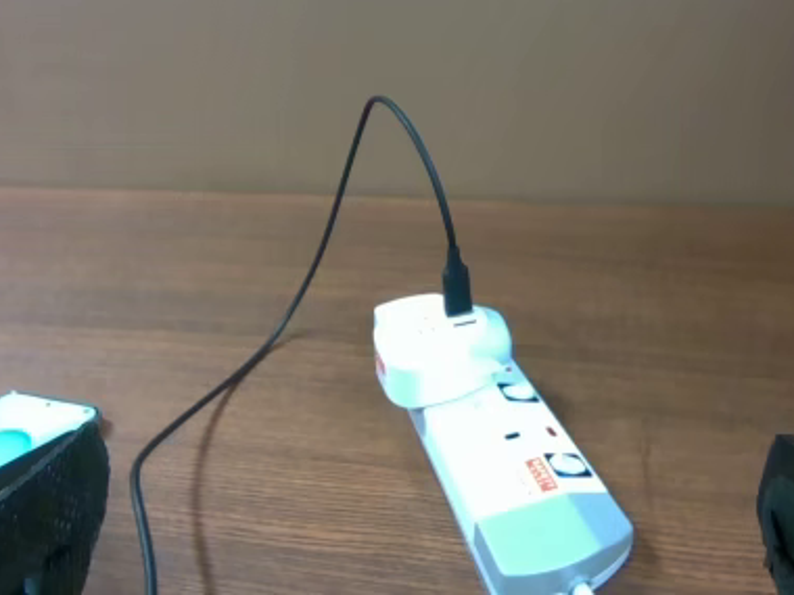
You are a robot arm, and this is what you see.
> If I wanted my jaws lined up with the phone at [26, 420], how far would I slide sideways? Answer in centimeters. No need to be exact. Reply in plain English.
To be in line with the phone at [26, 420], the fingertips should slide 22 cm left.
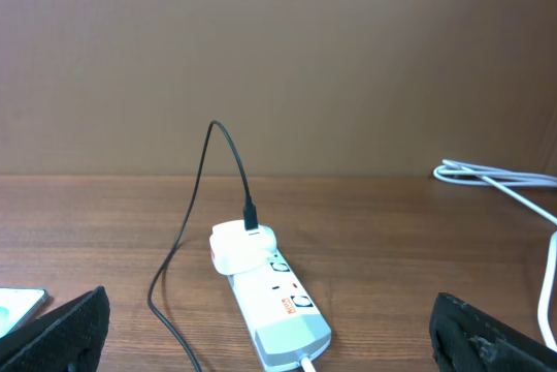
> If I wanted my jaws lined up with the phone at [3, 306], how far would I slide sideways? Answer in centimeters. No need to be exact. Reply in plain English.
To be in line with the phone at [3, 306], the fingertips should slide 27 cm left.
